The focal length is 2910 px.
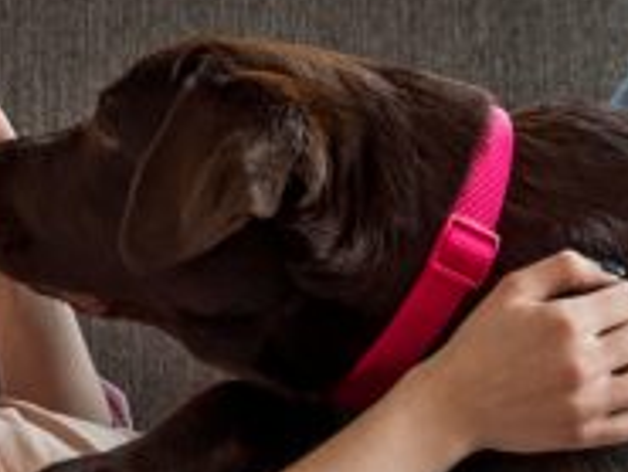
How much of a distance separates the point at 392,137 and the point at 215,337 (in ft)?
0.60

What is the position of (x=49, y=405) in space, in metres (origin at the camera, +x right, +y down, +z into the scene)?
(-0.20, 0.13, 2.24)

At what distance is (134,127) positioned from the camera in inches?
77.9

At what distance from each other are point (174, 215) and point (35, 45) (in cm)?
70

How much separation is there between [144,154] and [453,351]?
0.26m

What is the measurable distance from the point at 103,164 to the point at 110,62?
1.66 ft

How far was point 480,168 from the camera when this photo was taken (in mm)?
1898

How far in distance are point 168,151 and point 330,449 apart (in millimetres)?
215

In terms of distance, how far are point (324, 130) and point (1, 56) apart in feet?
2.22

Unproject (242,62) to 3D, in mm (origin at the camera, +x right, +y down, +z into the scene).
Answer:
(-46, -113, 1896)

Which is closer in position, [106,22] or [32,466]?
[32,466]

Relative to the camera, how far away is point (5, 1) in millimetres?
2489

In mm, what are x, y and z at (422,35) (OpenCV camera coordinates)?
(94, -175, 2553)

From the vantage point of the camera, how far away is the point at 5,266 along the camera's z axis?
2.02 meters

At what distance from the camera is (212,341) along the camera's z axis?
6.39 feet

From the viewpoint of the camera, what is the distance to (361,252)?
187 centimetres

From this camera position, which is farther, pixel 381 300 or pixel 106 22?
pixel 106 22

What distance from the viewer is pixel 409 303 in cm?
189

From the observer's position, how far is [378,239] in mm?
1875

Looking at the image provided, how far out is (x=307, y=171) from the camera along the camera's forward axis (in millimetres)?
1833
